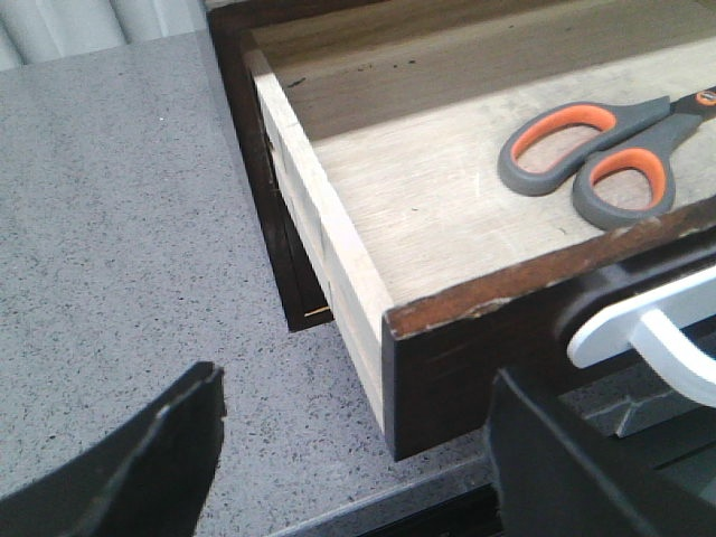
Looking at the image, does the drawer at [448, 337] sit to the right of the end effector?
Yes.
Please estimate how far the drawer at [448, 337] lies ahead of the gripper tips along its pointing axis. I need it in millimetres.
Something like 24 millimetres.
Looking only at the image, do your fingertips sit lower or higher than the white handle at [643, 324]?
The fingertips are lower in the image.
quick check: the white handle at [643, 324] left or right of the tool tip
Going by the photo, right.
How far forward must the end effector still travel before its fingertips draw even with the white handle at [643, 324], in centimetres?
About 4.4 centimetres, forward only.
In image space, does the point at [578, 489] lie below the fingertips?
Yes.
